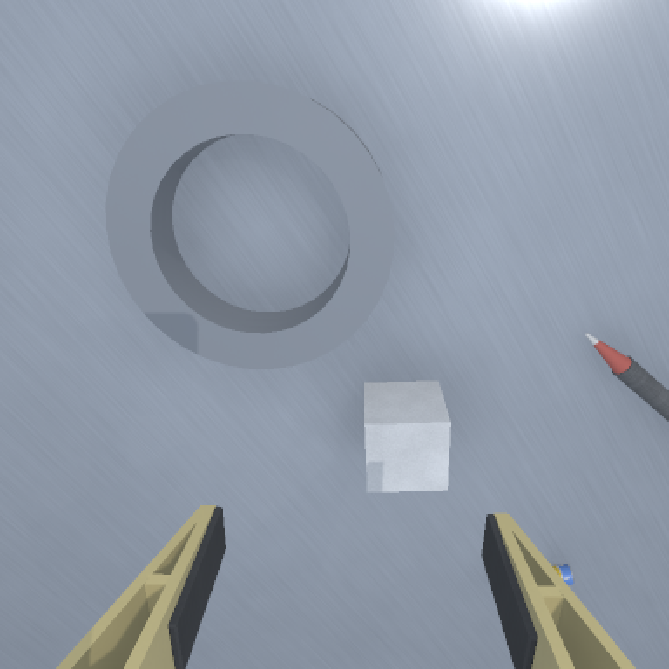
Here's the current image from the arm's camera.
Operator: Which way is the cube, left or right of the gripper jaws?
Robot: Right.
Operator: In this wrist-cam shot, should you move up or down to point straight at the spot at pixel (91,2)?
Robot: Up.
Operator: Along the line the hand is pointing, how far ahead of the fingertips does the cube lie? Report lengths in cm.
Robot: About 7.5 cm.
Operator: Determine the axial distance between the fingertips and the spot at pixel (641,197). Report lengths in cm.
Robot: About 10.7 cm.
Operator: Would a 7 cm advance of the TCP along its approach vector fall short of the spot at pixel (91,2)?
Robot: Yes.
